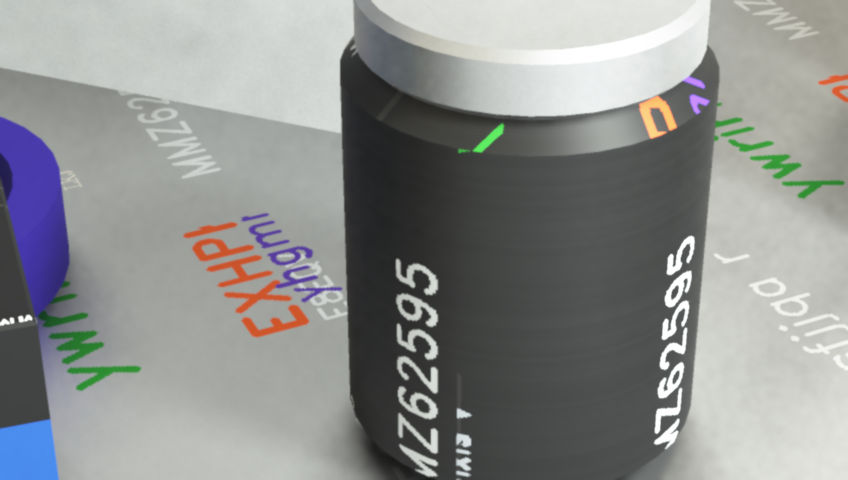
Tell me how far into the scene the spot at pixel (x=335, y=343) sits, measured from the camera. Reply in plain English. As far as I can tell, the spot at pixel (x=335, y=343) is 46.2 centimeters from the camera.
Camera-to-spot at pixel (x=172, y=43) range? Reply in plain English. The spot at pixel (x=172, y=43) sits 56.2 centimeters from the camera.
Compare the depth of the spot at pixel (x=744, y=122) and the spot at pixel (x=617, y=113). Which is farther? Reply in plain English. Depth comparison of the spot at pixel (x=744, y=122) and the spot at pixel (x=617, y=113): the farther is the spot at pixel (x=744, y=122).
